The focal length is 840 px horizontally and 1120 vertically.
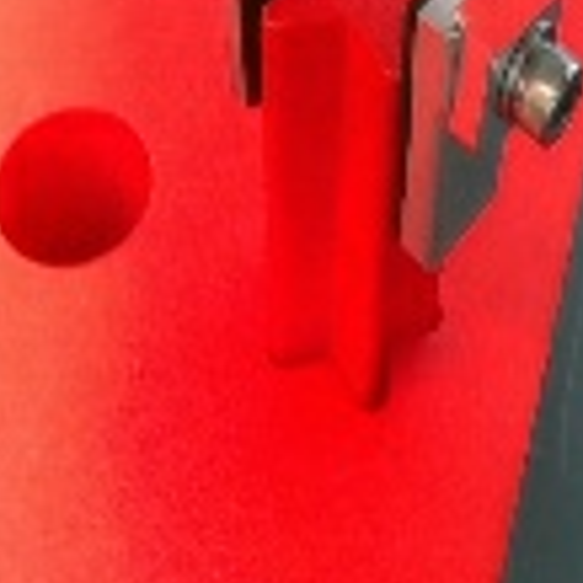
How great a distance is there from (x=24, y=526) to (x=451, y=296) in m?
0.09

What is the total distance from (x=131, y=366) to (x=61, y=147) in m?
0.06

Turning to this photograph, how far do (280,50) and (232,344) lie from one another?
55 mm

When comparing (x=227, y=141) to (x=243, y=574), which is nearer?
(x=243, y=574)

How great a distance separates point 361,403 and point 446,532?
25 mm

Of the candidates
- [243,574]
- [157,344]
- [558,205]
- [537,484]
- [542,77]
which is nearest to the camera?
[542,77]

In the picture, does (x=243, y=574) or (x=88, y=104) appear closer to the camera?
(x=243, y=574)

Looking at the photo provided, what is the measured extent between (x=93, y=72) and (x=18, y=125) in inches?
0.82

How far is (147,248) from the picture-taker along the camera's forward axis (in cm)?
18.2

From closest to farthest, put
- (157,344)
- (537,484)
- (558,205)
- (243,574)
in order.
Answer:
(243,574) < (157,344) < (558,205) < (537,484)

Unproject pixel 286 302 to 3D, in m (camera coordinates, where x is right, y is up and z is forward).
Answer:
(-0.001, -0.002, 0.161)

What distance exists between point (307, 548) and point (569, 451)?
0.319 ft

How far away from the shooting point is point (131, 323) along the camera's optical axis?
174 mm

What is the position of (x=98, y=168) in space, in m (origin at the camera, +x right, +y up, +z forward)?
(-0.048, 0.023, 0.210)

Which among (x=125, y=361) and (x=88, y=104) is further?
(x=88, y=104)

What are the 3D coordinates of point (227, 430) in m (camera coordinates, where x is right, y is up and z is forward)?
(-0.012, -0.020, 0.164)

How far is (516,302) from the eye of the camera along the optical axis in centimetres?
17.9

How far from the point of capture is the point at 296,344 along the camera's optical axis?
16.7cm

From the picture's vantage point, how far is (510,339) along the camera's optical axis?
175 millimetres

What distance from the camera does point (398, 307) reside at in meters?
0.16

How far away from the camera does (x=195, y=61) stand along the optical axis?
208mm

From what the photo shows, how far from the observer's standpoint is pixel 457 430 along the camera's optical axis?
165mm

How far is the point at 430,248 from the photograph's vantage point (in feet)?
0.44
